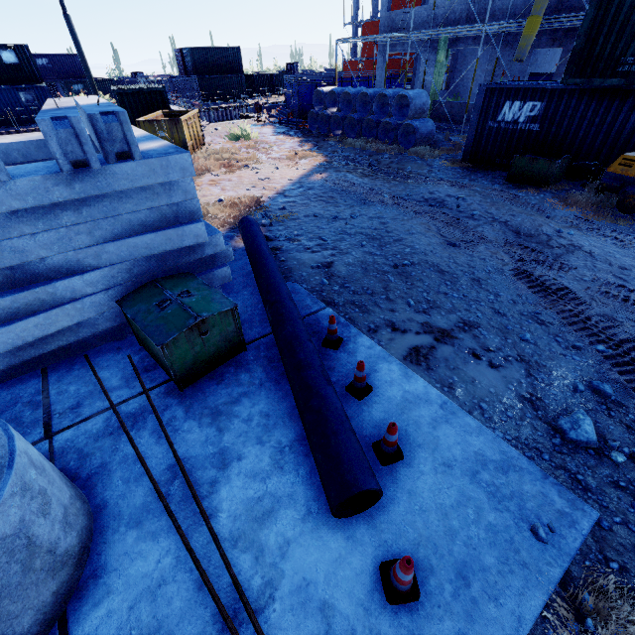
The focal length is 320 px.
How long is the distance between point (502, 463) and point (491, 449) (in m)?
0.16

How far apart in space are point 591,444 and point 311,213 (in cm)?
763

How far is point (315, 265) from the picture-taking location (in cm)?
639

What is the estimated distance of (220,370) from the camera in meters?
4.36

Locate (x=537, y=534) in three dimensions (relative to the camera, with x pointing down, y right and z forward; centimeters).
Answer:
(188, 191, 275)

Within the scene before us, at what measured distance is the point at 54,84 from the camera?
41.2 metres

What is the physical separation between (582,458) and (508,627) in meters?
1.84

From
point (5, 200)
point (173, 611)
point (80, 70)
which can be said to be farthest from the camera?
point (80, 70)

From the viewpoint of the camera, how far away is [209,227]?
5.26 m

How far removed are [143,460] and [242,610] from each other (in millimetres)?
1725

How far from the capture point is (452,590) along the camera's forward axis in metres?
2.49

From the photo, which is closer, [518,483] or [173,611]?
[173,611]

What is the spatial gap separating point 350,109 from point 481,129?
8794 mm

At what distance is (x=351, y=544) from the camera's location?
275 centimetres

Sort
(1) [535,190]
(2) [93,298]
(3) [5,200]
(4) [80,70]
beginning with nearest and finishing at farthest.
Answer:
1. (3) [5,200]
2. (2) [93,298]
3. (1) [535,190]
4. (4) [80,70]

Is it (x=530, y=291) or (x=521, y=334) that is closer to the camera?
(x=521, y=334)

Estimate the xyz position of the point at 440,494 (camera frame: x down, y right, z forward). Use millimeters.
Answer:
(1696, 1174, 3041)

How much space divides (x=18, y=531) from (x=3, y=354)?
9.63ft

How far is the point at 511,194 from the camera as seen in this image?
923 cm

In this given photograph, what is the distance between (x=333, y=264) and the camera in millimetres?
6500

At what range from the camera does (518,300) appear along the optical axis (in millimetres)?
5457

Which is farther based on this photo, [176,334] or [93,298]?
[93,298]

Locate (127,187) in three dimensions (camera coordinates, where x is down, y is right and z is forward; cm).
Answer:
(-164, -239, 399)
